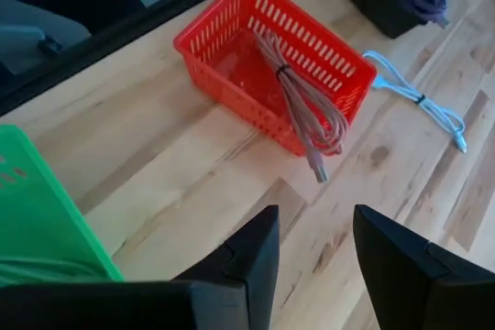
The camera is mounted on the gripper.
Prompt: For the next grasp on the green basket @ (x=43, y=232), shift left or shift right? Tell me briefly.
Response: The green basket @ (x=43, y=232) is positioned to the gripper's left.

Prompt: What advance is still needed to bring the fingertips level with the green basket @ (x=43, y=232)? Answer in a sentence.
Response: Ignoring sideways offset, the green basket @ (x=43, y=232) is ahead of the fingertips along the gripper's pointing direction by 75 millimeters.

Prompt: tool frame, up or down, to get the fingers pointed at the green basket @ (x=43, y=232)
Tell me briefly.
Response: Move the gripper down.

